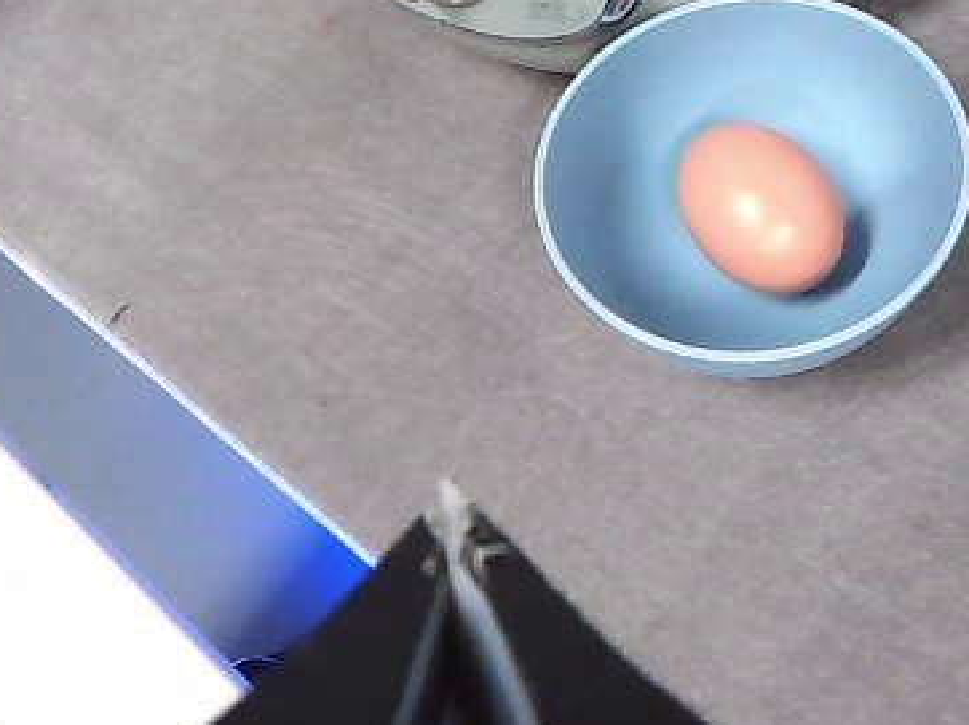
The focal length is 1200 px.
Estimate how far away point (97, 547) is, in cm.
40.2
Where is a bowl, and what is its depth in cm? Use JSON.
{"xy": [799, 65], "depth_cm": 37.1}
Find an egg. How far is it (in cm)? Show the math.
Location: (764, 212)
Opposite edges: (693, 139), (829, 275)
Apparent size = sqrt((829 - 693)^2 + (275 - 139)^2) = 192 px
Real size ≈ 5.8 cm
Depth = focal length * real size / apparent size = 1200 * 5.8 / 192 = 36.2 cm
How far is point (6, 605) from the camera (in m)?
0.401
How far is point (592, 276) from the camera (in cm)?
35.9
